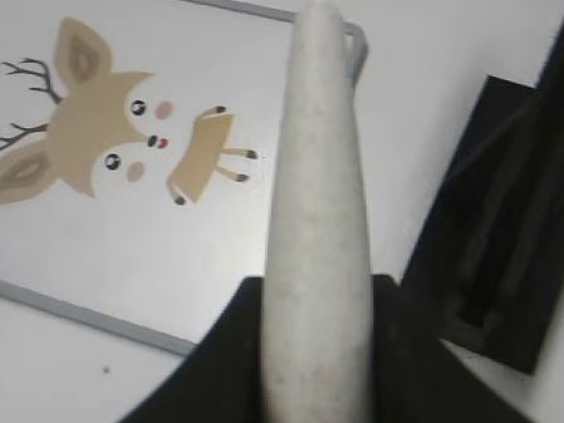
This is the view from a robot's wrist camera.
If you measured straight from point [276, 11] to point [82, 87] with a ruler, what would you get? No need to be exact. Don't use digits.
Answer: Fourteen centimetres.
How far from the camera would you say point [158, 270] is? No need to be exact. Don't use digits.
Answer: Thirty-seven centimetres.
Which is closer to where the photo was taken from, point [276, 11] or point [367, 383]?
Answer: Point [367, 383].
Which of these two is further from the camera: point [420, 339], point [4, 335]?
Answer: Point [4, 335].
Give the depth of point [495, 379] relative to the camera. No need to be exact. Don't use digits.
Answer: Thirty-one centimetres.
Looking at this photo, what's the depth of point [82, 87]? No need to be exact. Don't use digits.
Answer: Forty-two centimetres.
